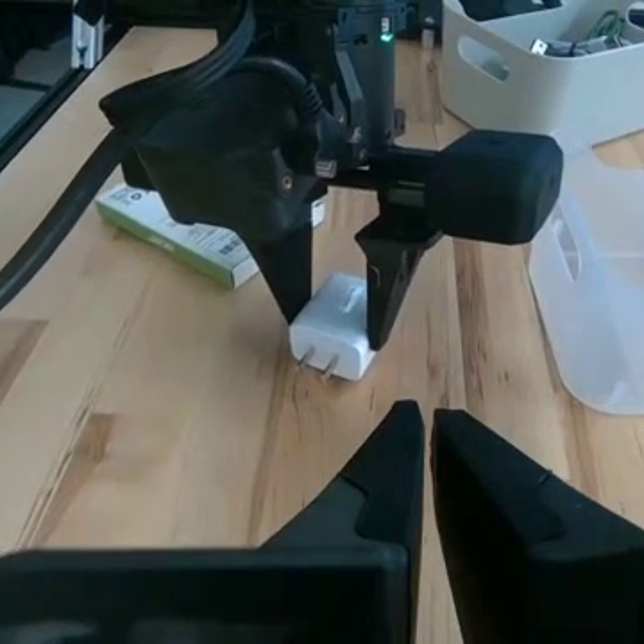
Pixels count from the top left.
The real width of the white charger block seen at (x=333, y=349) is roughly 0.036 m.
The distance from the camera to the box seen at (x=206, y=247) is 0.334 m.
Along the camera's viewing axis, the white charger block seen at (x=333, y=349) is 0.278 m out.
